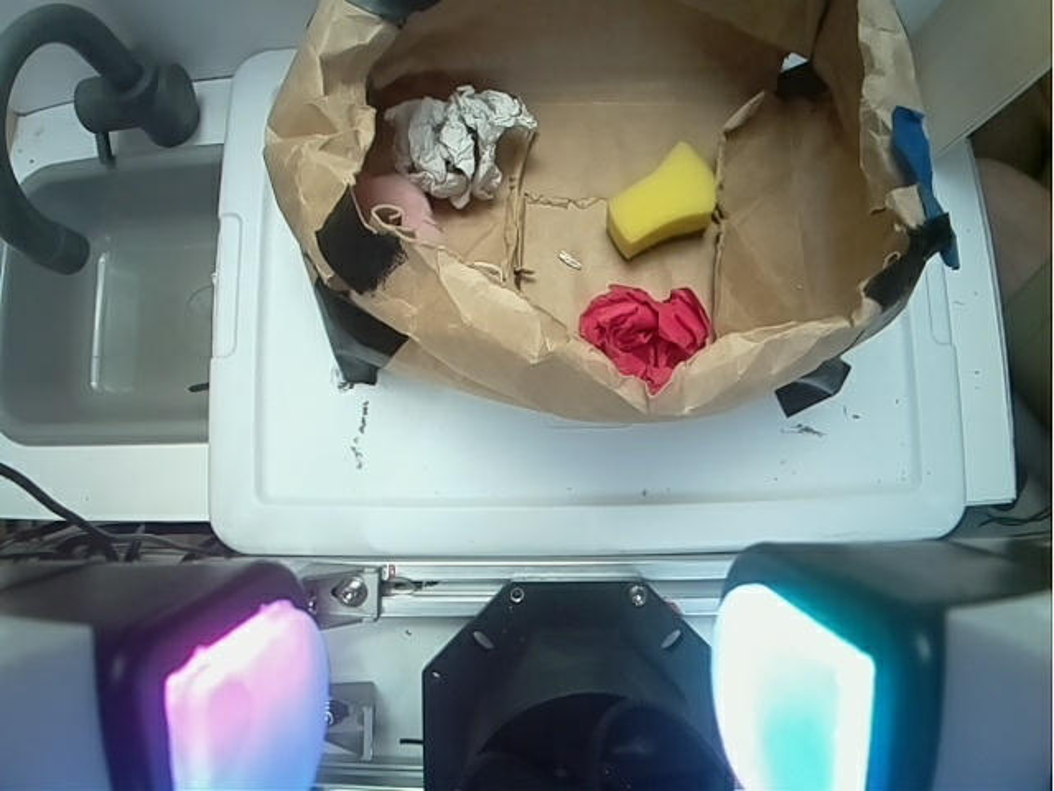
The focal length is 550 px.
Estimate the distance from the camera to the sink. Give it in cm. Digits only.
32.7
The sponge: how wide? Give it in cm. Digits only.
3.6
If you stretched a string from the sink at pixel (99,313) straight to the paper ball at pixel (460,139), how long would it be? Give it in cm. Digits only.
25.3
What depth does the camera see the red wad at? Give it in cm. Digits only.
25.4
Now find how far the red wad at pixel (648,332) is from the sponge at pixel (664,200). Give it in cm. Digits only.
6.8
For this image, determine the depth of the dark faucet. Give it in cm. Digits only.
28.7
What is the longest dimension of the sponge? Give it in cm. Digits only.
5.9
